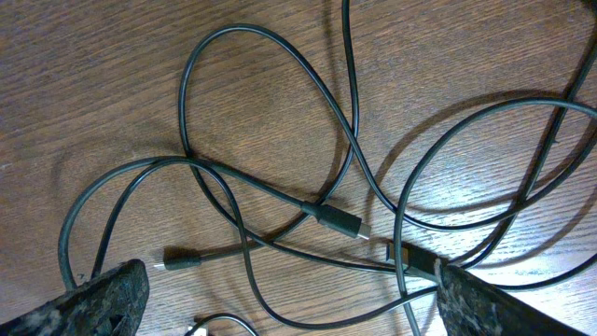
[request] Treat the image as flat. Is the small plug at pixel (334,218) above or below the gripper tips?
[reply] above
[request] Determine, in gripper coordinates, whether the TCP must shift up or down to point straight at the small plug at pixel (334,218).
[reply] down
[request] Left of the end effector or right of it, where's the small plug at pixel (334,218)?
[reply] right
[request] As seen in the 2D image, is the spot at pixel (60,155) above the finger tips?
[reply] yes
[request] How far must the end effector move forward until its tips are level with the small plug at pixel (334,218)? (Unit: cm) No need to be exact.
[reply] 7cm
